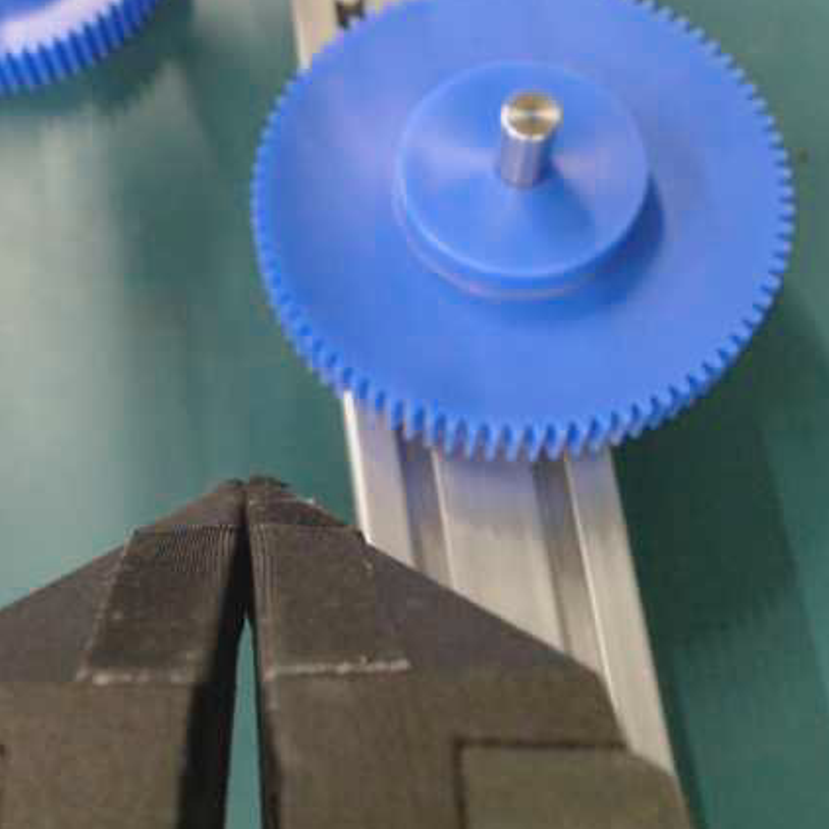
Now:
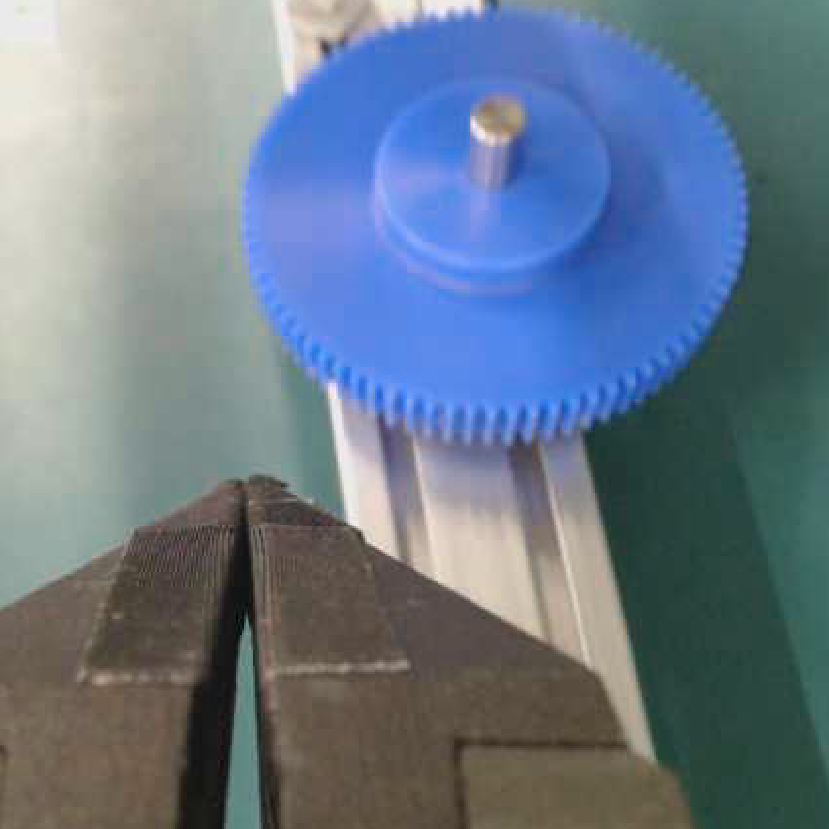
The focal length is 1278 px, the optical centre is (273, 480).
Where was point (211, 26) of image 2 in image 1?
out of view
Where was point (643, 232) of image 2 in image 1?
[681, 236]
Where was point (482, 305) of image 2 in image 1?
[508, 314]
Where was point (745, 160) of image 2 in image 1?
[785, 139]
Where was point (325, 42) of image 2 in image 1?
[340, 6]
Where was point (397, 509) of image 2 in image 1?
[414, 526]
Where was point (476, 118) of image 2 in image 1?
[507, 114]
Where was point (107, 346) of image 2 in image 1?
[106, 333]
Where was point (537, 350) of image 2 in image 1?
[566, 365]
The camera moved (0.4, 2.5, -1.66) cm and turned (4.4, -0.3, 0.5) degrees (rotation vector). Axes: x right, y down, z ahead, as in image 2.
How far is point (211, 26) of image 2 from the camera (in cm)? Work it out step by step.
Match in image 1: out of view, so can't triangulate
Depth by eye: about 40.1 cm
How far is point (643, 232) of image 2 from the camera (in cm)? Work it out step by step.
Match in image 1: (681, 236)
Lens distortion: small
With the camera's turn undone = (681, 236) rotated by (-4.4, 0.3, -0.5) degrees = (682, 333)
Shift in y = 333 - 232 = 101 px
Pixels from centre = 333 - 480 = -147 px
Depth = (focal length * move down - pixels from centre * move ahead) / shift = (1278 * 2.5 - (-147) * (-1.66)) / 101 = (3195 - 244.02) / 101 = 2950.98 / 101 = 29.2 cm
